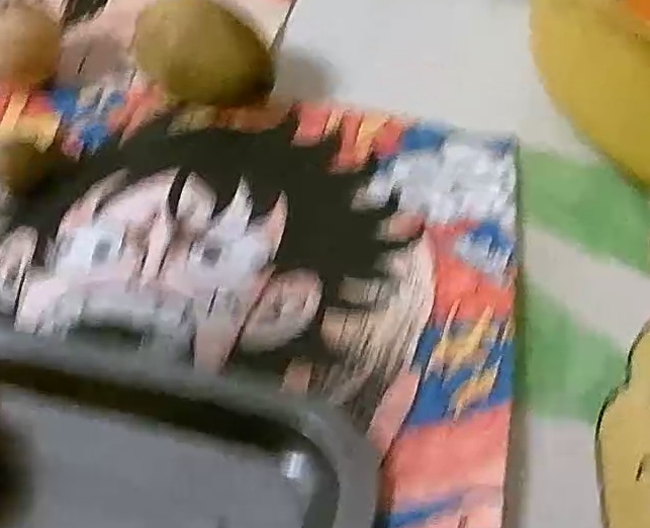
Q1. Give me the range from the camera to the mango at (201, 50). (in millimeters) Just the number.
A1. 325

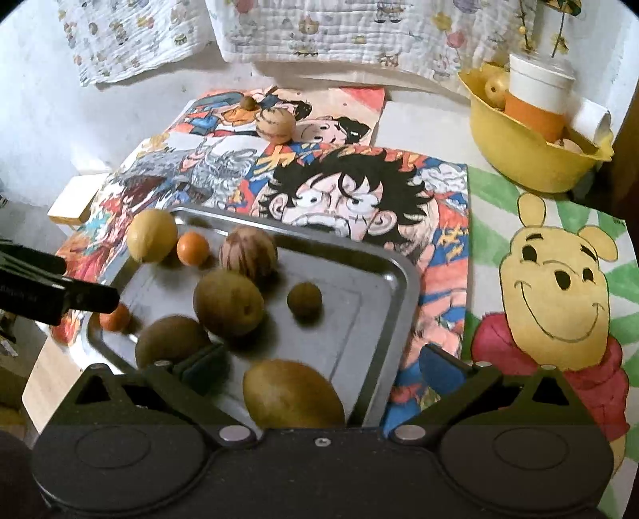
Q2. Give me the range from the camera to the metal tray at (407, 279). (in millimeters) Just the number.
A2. 238

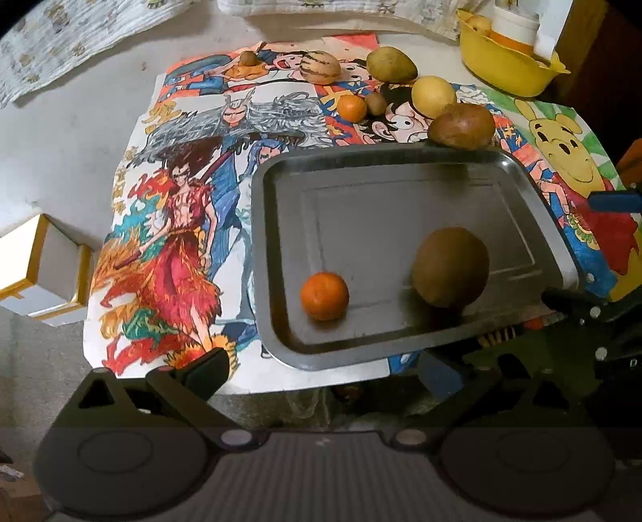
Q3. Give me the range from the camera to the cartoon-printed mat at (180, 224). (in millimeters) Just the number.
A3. 259

